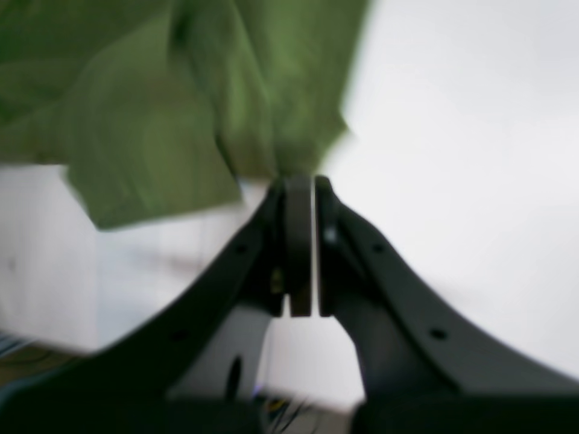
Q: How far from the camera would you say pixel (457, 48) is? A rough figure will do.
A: Depth: 171 millimetres.
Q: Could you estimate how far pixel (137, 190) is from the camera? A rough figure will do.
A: Maybe 276 millimetres.
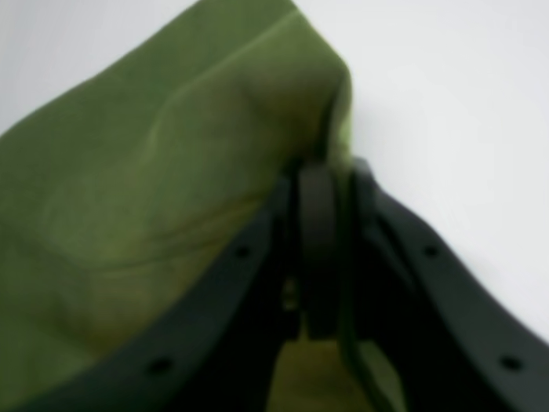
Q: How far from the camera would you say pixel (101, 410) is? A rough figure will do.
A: Depth: 55 millimetres.
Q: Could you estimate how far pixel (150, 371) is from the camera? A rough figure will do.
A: Maybe 61 millimetres.
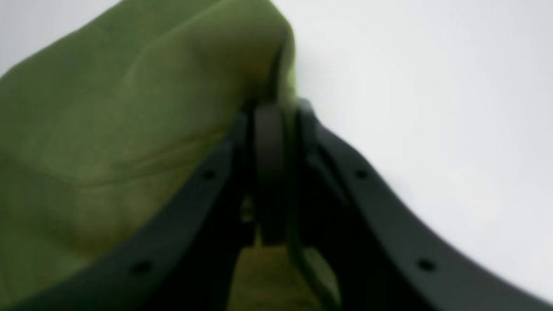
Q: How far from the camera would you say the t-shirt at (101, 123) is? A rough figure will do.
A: Depth: 151 millimetres.
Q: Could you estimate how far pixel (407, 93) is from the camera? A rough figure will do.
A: Maybe 105 millimetres.
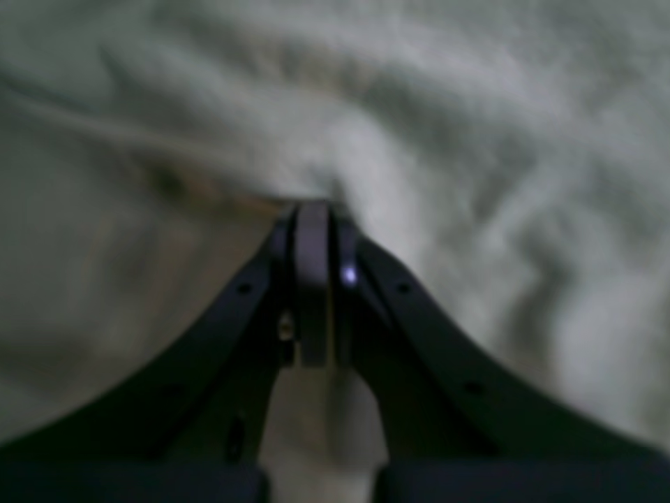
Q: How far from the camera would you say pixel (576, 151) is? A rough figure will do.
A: Depth: 113 millimetres.
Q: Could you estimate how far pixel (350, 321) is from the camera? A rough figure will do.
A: Maybe 94 millimetres.
